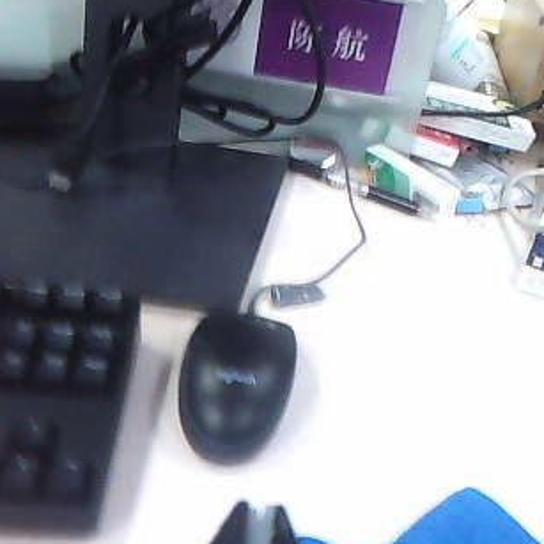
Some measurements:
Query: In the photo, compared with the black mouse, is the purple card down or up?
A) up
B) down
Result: A
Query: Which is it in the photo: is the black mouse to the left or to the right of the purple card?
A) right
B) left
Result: B
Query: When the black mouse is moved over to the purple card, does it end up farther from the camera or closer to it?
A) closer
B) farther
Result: B
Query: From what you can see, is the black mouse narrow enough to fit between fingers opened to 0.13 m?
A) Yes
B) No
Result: A
